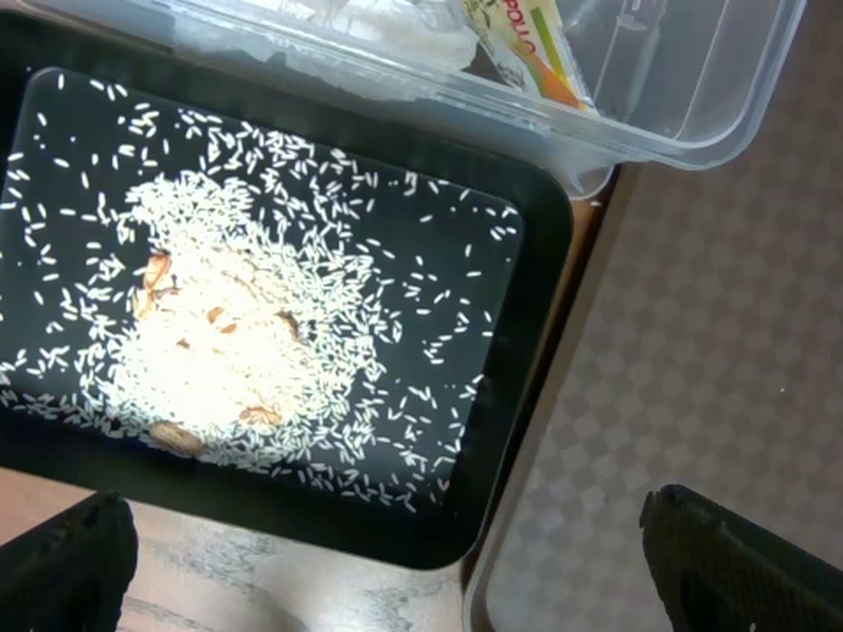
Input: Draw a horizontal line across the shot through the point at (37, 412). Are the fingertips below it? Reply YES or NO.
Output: YES
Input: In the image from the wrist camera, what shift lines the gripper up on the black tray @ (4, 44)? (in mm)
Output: 164 mm to the left / 71 mm up
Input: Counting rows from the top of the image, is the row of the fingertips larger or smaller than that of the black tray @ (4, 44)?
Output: larger
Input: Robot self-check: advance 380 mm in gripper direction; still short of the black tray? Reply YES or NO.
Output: NO
